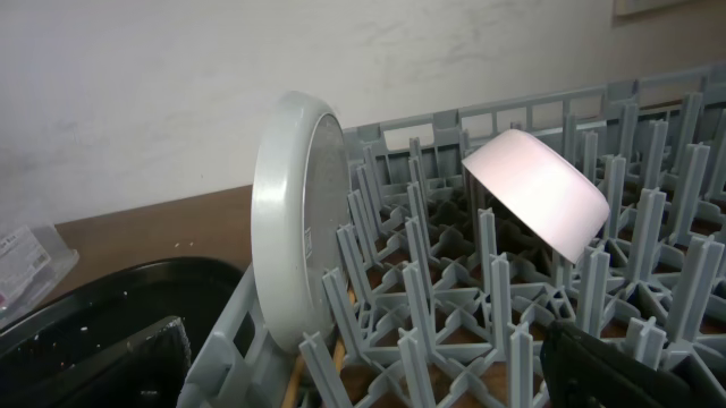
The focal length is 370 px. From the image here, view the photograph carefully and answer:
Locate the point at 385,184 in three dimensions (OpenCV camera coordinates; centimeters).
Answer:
(3.5, -2.5, 50.6)

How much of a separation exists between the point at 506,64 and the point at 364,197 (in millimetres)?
347

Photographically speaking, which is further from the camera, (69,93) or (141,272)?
(69,93)

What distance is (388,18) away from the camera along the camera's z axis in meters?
0.54

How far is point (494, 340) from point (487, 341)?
0.01 m

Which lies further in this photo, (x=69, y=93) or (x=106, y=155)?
(x=106, y=155)

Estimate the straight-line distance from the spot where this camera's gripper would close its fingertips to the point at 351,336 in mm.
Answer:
191

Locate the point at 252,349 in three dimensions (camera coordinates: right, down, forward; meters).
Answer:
(-0.070, 0.096, 0.240)

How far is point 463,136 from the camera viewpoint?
0.46 m

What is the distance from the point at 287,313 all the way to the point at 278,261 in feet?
0.11

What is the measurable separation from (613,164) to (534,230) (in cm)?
10.5

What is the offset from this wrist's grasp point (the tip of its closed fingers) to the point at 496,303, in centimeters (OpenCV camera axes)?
(8.8, 3.0, 14.2)

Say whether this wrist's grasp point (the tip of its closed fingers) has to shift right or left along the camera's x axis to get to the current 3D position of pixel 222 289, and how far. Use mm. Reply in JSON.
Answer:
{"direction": "left", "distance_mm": 148}

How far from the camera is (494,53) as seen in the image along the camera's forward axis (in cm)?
55.2

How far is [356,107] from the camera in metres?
0.60

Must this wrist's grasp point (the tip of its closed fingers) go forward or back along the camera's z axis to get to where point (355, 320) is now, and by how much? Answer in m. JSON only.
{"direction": "forward", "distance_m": 0.177}

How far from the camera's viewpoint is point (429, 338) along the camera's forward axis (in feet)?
0.88

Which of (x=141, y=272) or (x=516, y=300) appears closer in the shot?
(x=516, y=300)

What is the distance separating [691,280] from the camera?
21.1cm

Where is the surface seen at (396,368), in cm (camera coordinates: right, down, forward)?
(2.6, 11.8, 26.0)

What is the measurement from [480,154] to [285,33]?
1.291ft

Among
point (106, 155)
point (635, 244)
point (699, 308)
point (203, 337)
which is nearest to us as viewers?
point (699, 308)

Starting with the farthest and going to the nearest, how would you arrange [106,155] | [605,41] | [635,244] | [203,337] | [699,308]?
[106,155] > [605,41] > [203,337] > [635,244] > [699,308]

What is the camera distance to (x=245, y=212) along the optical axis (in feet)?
1.90

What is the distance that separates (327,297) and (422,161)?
23.4 cm

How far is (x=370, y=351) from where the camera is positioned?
0.28 metres

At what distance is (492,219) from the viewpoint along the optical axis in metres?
0.27
